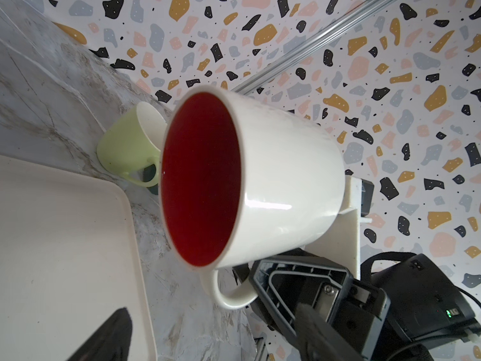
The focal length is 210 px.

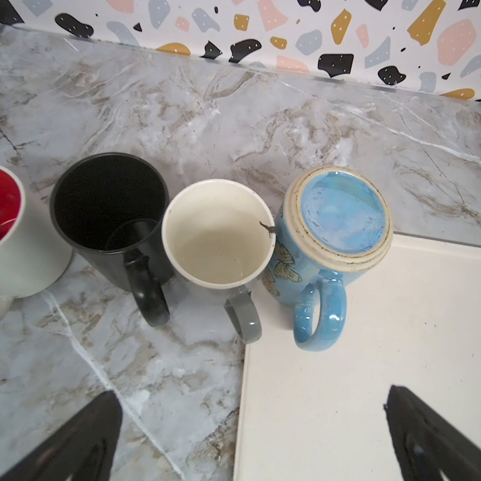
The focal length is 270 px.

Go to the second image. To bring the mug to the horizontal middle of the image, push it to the left.
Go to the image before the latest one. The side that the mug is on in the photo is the left.
